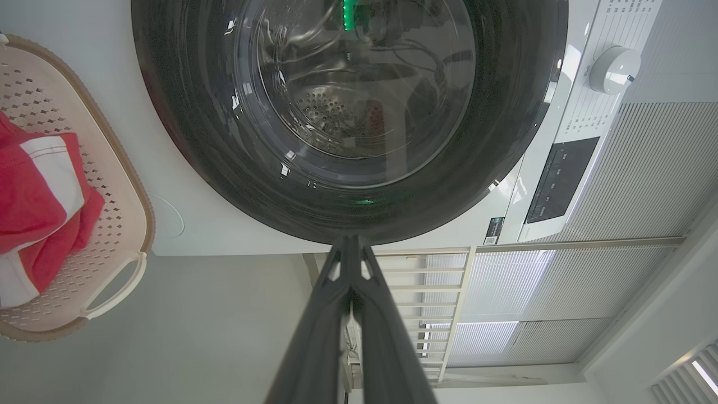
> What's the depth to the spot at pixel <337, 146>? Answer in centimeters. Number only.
40.2
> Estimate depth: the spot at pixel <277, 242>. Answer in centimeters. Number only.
44.7
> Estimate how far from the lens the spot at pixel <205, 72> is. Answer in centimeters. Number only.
30.9
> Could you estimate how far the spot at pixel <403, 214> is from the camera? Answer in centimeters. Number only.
42.2
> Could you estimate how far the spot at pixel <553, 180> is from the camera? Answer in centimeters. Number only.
42.7
